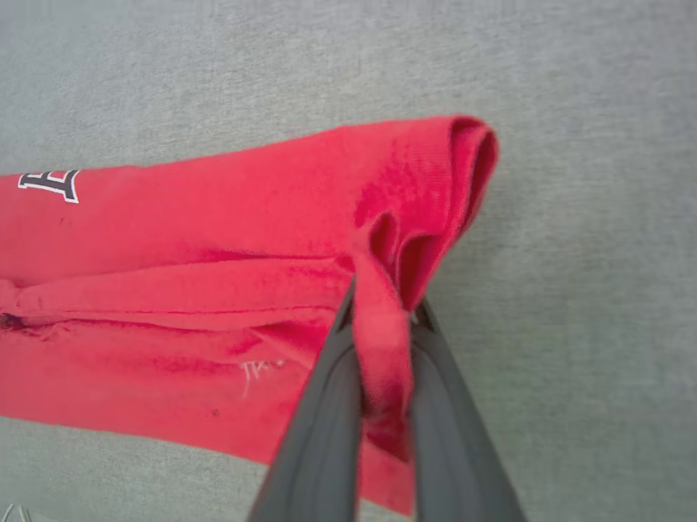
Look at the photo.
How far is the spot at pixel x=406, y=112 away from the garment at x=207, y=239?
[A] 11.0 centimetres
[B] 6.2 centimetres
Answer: [A] 11.0 centimetres
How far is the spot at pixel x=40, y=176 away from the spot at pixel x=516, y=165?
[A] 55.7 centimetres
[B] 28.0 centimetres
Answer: [B] 28.0 centimetres
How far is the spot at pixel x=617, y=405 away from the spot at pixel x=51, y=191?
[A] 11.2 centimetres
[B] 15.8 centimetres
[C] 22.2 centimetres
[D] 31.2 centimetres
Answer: [D] 31.2 centimetres
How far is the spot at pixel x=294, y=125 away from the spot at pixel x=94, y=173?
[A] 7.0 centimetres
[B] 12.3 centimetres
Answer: [B] 12.3 centimetres
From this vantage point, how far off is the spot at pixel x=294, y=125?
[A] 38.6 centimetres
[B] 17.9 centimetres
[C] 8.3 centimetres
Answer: [B] 17.9 centimetres
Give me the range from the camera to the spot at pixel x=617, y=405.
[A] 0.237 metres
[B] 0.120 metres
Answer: [B] 0.120 metres
